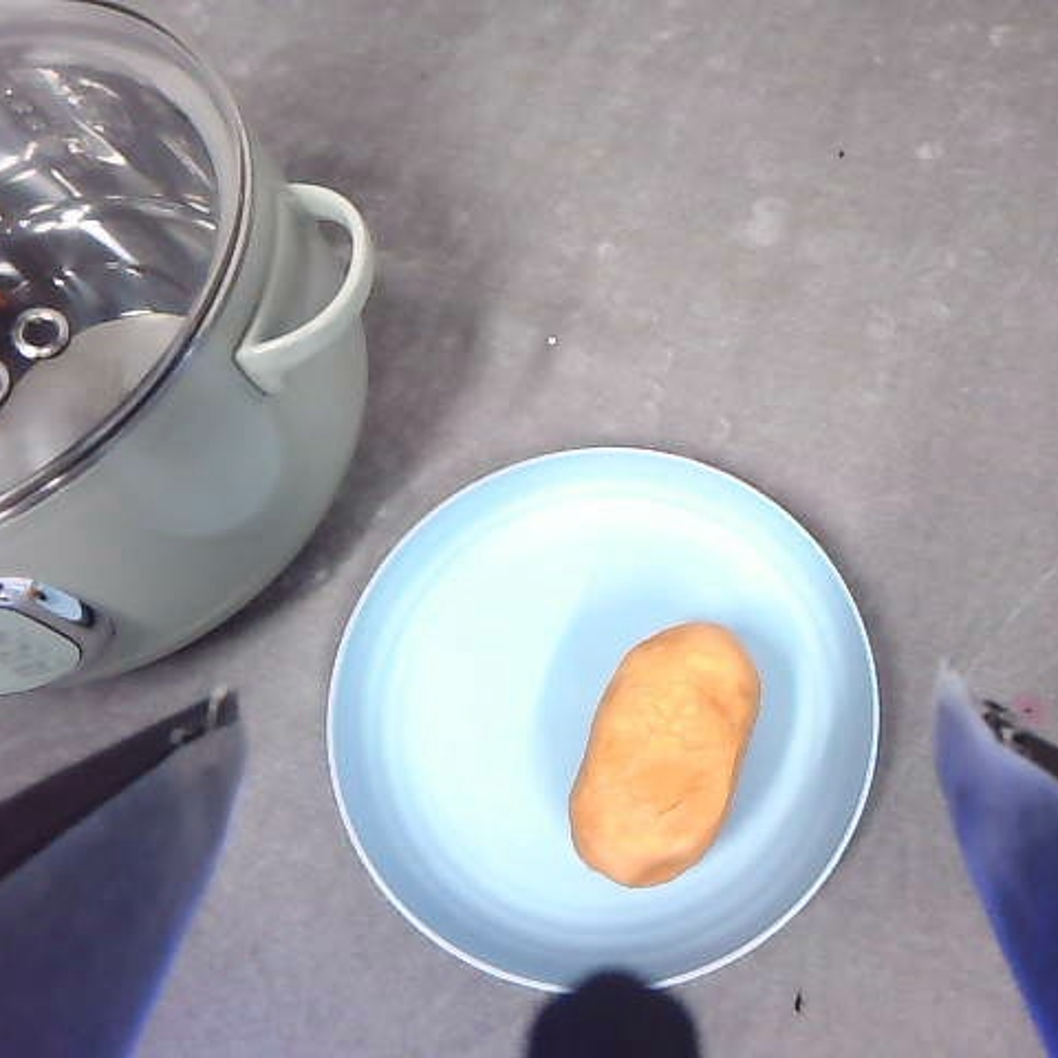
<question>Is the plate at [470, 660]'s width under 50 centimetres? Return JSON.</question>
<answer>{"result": true}</answer>
